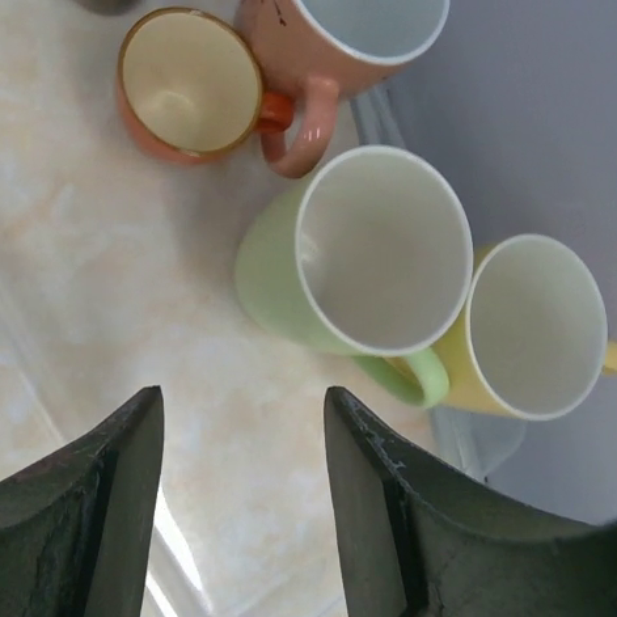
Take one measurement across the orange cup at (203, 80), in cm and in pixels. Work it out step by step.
Real size ≈ 6.6 cm
Edges: (134, 138), (246, 46)
Size in pixels = √((246 - 134)² + (138 - 46)²) = 145 px
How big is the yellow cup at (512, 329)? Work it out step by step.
Real size ≈ 8.1 cm
Edges: (478, 252), (553, 418)
Size in pixels = √((553 - 478)² + (418 - 252)²) = 182 px
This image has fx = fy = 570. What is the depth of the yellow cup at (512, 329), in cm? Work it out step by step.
Distance = focal length × real size / size in pixels = 570 × 8.1 / 182 = 25.4 cm
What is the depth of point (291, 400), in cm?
31.3
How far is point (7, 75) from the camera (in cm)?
27.1
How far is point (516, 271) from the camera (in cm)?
26.1
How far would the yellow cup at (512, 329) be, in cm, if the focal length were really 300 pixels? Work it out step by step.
Distance = focal length × real size / size in pixels = 300 × 8.1 / 182 = 13.4 cm
